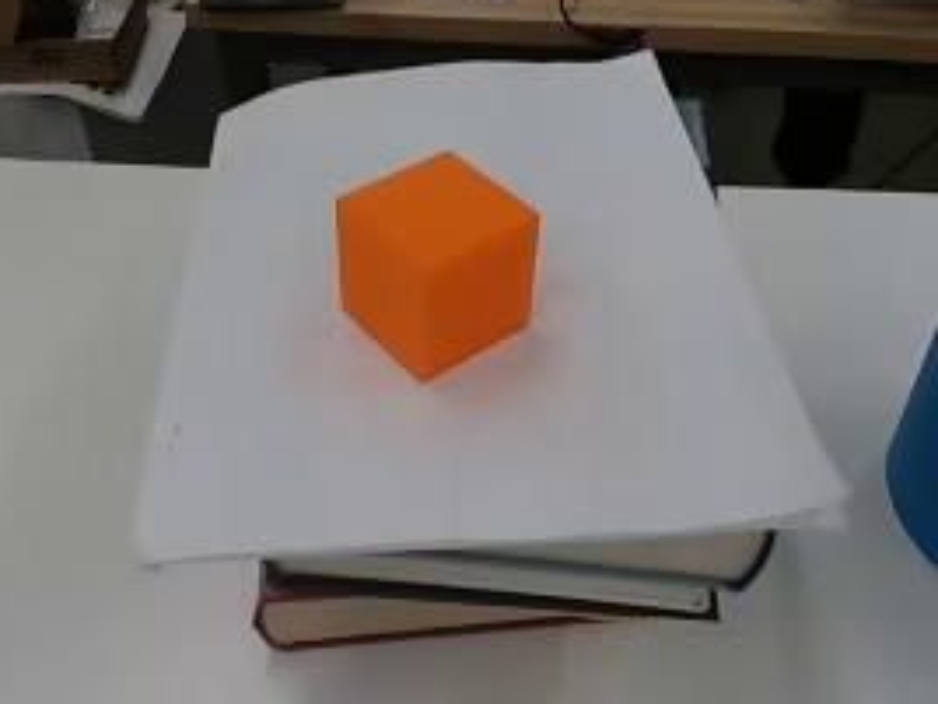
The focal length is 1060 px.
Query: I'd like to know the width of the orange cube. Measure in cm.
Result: About 7.8 centimeters, judging by the image.
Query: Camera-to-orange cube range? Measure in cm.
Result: Roughly 33.7 centimeters from the viewpoint.
